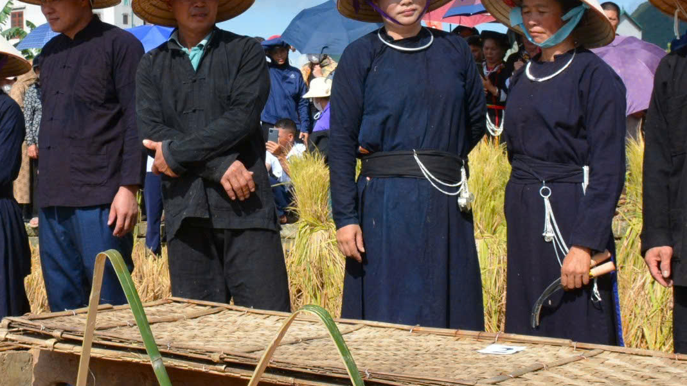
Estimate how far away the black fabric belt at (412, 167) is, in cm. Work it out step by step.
Edge pixels: (360, 160), (461, 168)
True size ≈ 36.9 cm
Size in pixels = √((461 - 360)² + (168 - 160)²) = 101 px
Focal length ≈ 1170 px
Distance from the camera = focal length × true size / size in pixels = 1170 × 36.9 / 101 = 427.5 cm
